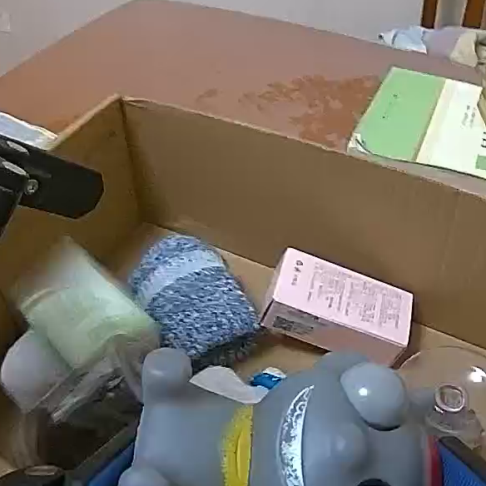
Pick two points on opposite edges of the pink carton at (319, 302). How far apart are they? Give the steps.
Physical size ≈ 8.0 cm
Edges: (271, 284), (408, 336)
Size in pixels = √((408 − 271)² + (336 − 284)²) = 147 px
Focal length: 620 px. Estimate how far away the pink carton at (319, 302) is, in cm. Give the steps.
Distance from the camera = focal length × physical size / size in pixels = 620 × 8.0 / 147 = 33.7 cm
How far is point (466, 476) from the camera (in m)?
0.110
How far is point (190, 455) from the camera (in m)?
0.116
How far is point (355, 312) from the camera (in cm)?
33.7
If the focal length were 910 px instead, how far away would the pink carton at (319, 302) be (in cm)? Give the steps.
Distance from the camera = focal length × physical size / size in pixels = 910 × 8.0 / 147 = 49.5 cm
